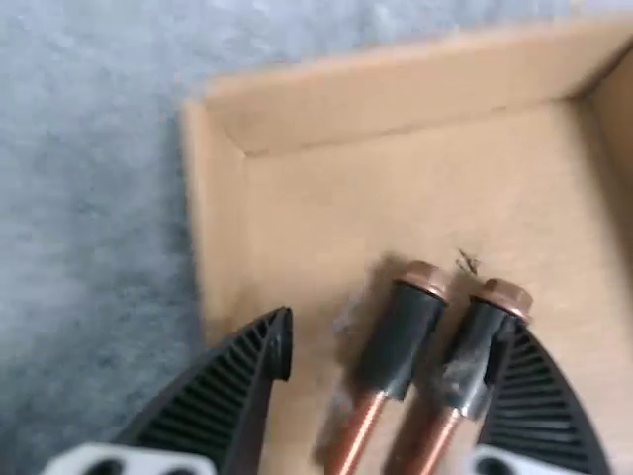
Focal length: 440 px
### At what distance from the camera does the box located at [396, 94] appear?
The depth is 0.157 m.

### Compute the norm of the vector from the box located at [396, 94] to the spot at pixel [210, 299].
That's roughly 0.094 m.

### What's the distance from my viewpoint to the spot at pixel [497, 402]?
Somewhere near 0.090 m.

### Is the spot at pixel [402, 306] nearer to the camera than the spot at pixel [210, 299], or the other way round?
The spot at pixel [210, 299] is nearer.

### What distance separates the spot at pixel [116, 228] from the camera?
Close to 0.173 m.

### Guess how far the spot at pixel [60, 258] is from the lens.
Close to 0.171 m.

